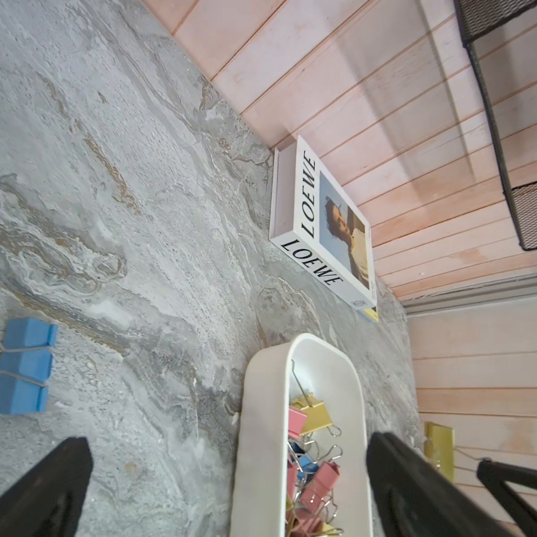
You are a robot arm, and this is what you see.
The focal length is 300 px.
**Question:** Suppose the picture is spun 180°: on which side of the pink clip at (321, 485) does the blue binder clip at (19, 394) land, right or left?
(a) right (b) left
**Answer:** (a) right

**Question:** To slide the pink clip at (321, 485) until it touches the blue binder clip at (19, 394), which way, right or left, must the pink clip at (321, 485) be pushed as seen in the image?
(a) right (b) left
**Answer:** (b) left

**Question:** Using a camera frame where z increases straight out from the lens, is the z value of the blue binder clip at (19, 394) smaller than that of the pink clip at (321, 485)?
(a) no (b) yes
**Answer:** (b) yes

